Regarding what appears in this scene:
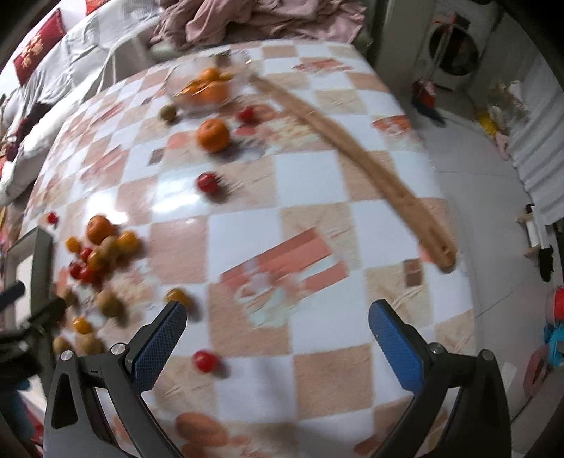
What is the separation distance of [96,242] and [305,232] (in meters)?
0.216

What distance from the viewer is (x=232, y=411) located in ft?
0.451

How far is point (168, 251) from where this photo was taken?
0.607ft

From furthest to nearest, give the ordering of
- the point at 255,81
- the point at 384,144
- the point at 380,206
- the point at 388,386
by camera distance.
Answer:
1. the point at 255,81
2. the point at 384,144
3. the point at 380,206
4. the point at 388,386

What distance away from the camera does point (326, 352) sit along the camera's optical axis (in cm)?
15.2

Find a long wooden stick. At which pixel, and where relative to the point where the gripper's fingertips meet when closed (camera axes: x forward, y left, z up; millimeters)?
[356,154], offset (67, -79, 123)

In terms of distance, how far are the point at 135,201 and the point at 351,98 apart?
0.308 metres

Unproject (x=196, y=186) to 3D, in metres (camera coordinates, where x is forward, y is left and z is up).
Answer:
(0.190, 0.075, 0.051)

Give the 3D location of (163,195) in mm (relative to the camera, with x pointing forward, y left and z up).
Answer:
(205, 120, 49)

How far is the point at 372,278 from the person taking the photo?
16.9cm

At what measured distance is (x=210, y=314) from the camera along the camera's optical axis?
16.6 centimetres

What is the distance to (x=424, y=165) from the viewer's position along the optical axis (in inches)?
7.89

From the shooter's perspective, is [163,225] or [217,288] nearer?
[217,288]

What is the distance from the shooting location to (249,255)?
0.180m

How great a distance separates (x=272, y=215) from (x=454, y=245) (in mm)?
186

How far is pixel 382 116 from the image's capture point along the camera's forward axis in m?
0.227

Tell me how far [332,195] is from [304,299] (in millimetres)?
98

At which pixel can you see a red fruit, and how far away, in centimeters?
(204, 359), 14.0 centimeters

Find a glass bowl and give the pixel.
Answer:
(207,88)

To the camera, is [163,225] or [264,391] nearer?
[264,391]
